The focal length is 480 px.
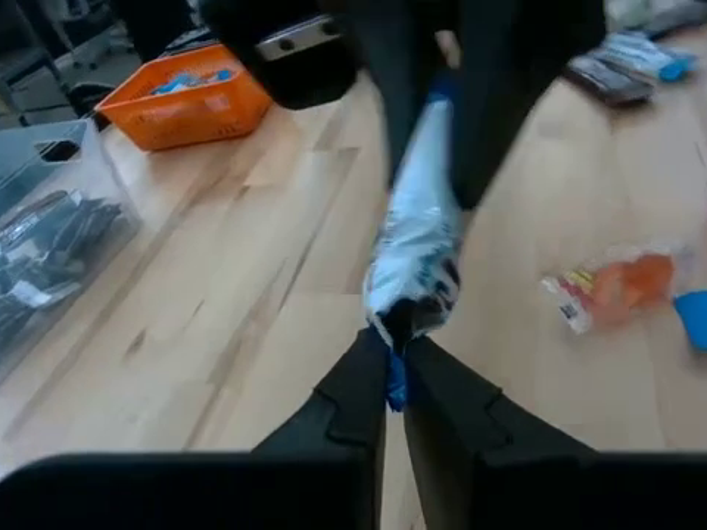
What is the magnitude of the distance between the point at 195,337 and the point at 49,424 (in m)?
0.085

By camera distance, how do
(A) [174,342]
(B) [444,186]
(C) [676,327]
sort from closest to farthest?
(B) [444,186], (C) [676,327], (A) [174,342]

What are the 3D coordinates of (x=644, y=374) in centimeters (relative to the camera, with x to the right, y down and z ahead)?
(11.2, 4.2, 18.4)

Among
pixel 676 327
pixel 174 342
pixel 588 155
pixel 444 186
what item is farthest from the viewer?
pixel 588 155

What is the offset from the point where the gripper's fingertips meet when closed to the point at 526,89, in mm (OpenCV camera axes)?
(36, -67, 17)

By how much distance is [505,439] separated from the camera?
0.061 m

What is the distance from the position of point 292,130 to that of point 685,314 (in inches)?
13.17

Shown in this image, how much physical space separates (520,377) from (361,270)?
0.107 meters

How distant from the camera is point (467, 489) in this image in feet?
0.201

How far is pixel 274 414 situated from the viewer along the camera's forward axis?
0.705 ft

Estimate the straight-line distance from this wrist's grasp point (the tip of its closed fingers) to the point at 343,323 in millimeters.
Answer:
136

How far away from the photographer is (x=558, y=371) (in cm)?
19.4

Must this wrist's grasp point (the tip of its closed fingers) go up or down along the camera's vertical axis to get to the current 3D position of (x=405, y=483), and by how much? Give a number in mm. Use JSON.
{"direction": "down", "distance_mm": 62}

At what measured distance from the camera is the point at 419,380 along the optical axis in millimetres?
82

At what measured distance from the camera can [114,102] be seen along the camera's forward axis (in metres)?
0.462

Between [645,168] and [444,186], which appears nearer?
[444,186]

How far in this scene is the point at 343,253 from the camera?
0.284 metres

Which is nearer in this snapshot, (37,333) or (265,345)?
(265,345)

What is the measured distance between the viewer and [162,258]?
0.333 metres

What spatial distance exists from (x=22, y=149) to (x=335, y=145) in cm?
25.9

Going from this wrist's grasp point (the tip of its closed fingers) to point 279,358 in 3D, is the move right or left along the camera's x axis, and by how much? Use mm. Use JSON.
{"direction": "left", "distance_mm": 47}

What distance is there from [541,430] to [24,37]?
203.16 inches

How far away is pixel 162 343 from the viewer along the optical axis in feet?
0.880

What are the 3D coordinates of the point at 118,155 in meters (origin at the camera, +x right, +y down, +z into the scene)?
(-0.246, -0.115, 0.497)

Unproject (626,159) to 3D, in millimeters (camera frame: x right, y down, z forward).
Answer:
(160, -62, 280)

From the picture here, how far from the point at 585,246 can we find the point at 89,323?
0.295m

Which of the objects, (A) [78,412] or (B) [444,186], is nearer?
(B) [444,186]
